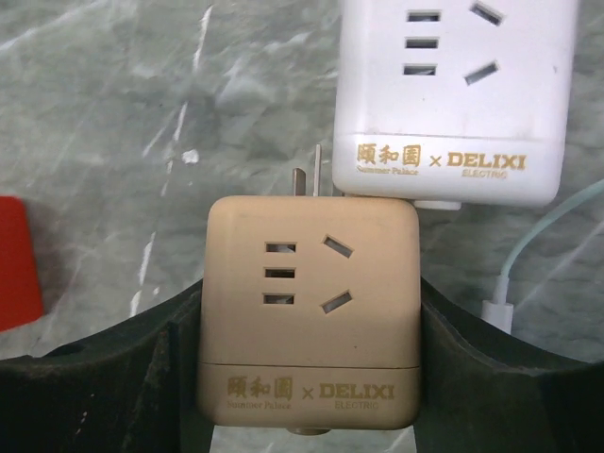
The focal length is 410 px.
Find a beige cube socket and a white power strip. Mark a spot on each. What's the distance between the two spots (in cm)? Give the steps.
Beige cube socket: at (309, 335), depth ≈ 9.8 cm
White power strip: at (456, 70), depth ≈ 9.5 cm
Offset in the image plane ≈ 7.1 cm
Depth offset = 9.8 − 9.5 = 0.3 cm
Straight-line distance = √(offset in the image plane² + depth offset²) = √(7.1² + 0.3²) = 7.1 cm
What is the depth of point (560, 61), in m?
0.092
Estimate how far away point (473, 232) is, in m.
0.152
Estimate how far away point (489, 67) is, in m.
0.095
